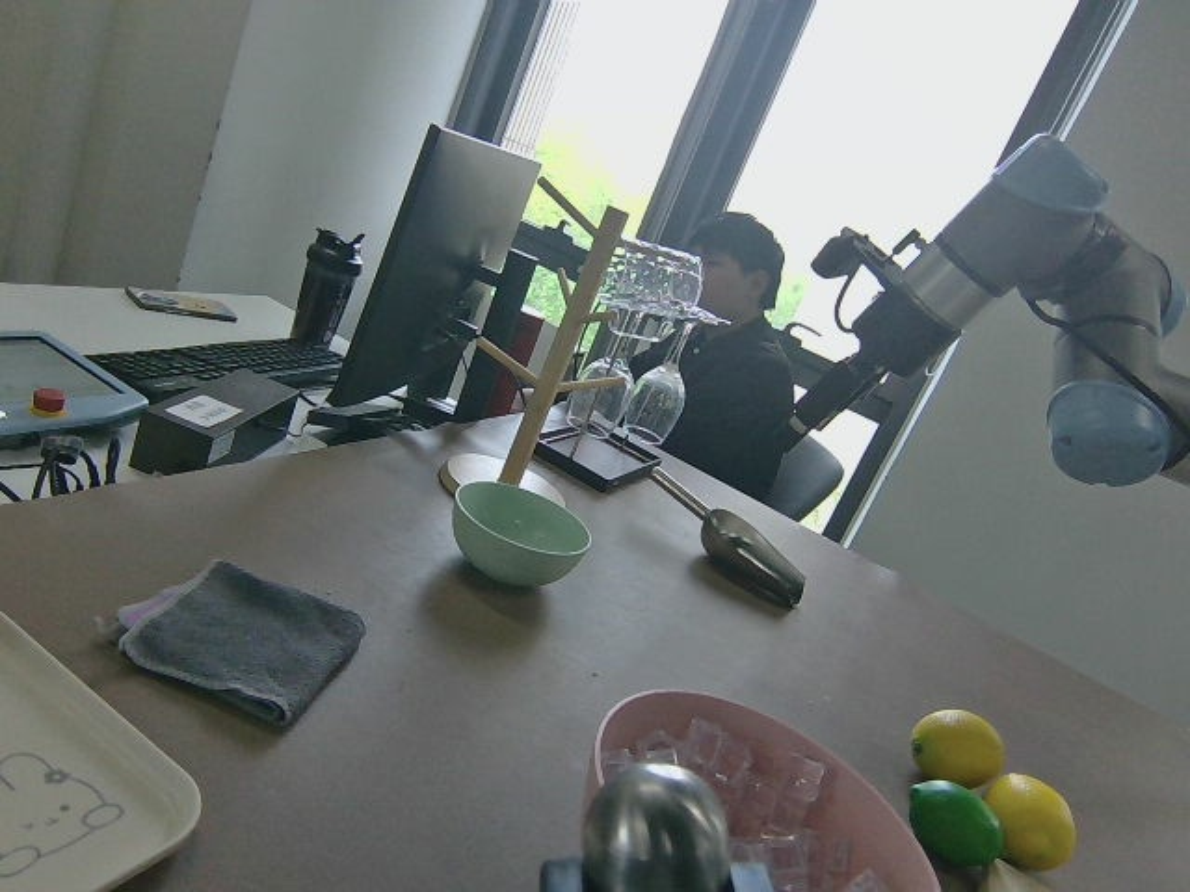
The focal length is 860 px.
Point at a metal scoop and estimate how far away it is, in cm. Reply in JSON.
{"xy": [740, 552], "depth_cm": 101.5}
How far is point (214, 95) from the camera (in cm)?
209.8
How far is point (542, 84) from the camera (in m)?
3.062
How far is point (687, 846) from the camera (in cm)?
16.3
